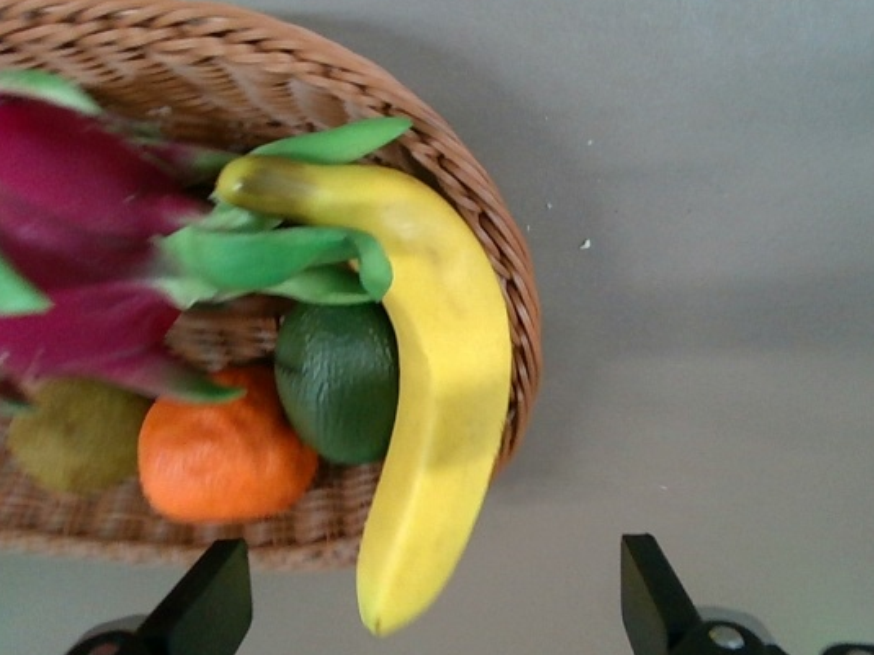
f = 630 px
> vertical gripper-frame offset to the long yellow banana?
The gripper's vertical error to the long yellow banana, expressed in its own frame, is 5.8 cm up.
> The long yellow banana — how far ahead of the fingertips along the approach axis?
The approach depth from the fingertips to the long yellow banana is about 4.8 cm.
